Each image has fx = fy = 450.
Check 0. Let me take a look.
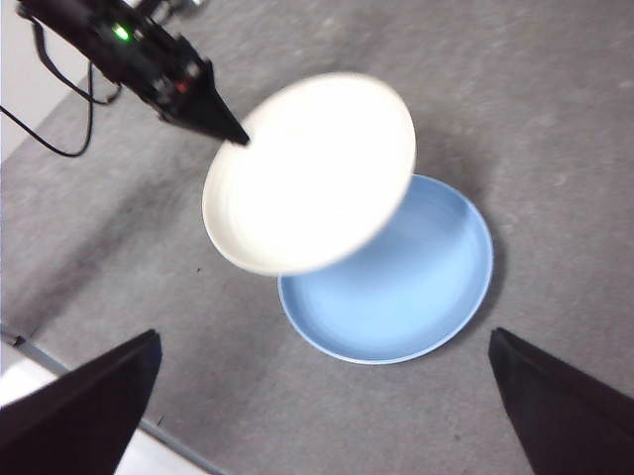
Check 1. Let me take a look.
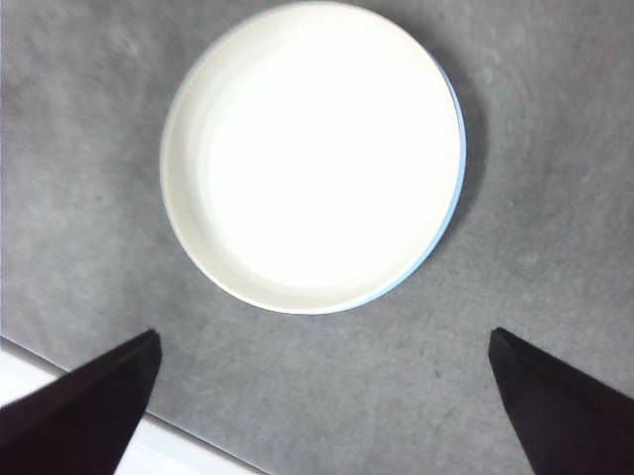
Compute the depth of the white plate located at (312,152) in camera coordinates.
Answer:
Around 0.32 meters.
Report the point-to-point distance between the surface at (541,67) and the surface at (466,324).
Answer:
Around 0.16 meters.
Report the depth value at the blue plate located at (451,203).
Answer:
Around 0.26 meters.
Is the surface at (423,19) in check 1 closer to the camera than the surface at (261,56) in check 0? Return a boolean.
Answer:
True
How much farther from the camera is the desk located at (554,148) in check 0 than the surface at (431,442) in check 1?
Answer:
0.17 meters.
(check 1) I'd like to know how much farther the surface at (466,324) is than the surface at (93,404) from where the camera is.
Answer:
Around 0.19 meters.
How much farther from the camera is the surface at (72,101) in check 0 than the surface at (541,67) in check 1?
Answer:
0.50 meters.
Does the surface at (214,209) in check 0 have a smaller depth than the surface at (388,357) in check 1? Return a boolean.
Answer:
False
